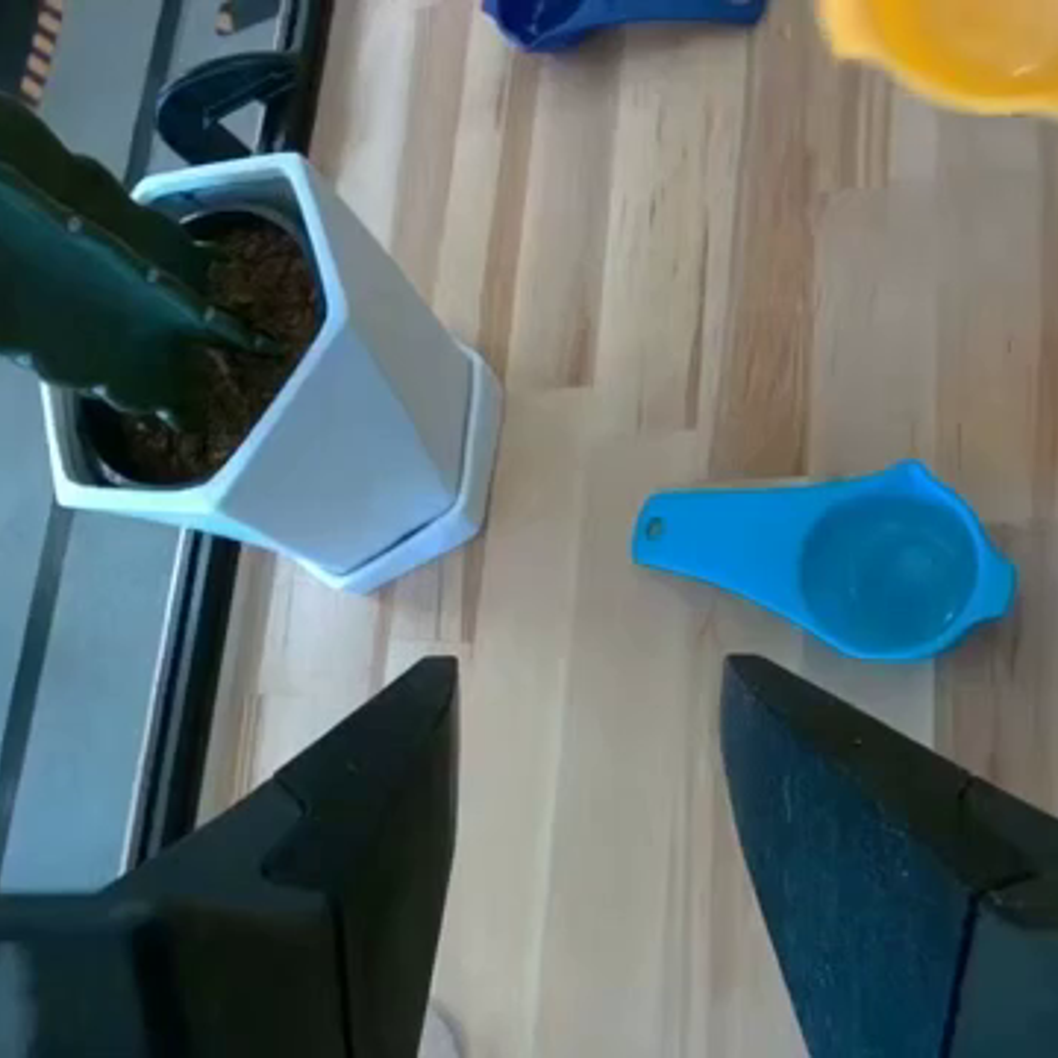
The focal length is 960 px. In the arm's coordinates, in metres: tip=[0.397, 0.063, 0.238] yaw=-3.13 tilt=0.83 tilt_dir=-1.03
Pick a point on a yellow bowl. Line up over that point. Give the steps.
Yellow bowl: at (1000, 57)
Spot straight below the gripper: (908, 815)
Gap right in the image: about 0.060 m
Gap up in the image: about 0.146 m
Image right, in the arm's axes = (cos(yaw), sin(yaw)) = (cos(-3.13), sin(-3.13)) = (-1.000, -0.012)
Image up, in the arm's axes = (-sin(yaw), cos(yaw)) = (0.012, -1.000)
Move = gap right * image right + gap up * image up = 0.060 * (-1.000, -0.012) + 0.146 * (0.012, -1.000) = (-0.058, -0.147) m
Goal = tip + move = (0.397, 0.063) + (-0.058, -0.147) = (0.339, -0.084) m
Length of the move = sqrt((-0.058)^2 + (-0.147)^2) = 0.158 m
Lined up before the move (within 0.02 m)? 0.158 >= 0.02, so no
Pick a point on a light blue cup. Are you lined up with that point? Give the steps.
Light blue cup: at (865, 556)
Spot straight below the gripper: (908, 815)
Gap right in the image: about -0.001 m
Gap up in the image: about 0.086 m
Image right, in the arm's axes = (cos(yaw), sin(yaw)) = (cos(-3.13), sin(-3.13)) = (-1.000, -0.012)
Image up, in the arm's axes = (-sin(yaw), cos(yaw)) = (0.012, -1.000)
Move = gap right * image right + gap up * image up = -0.001 * (-1.000, -0.012) + 0.086 * (0.012, -1.000) = (0.002, -0.086) m
Goal = tip + move = (0.397, 0.063) + (0.002, -0.086) = (0.399, -0.023) m
Length of the move = sqrt(0.002^2 + (-0.086)^2) = 0.086 m
Lined up (within 0.02 m)? 0.086 >= 0.02, so no
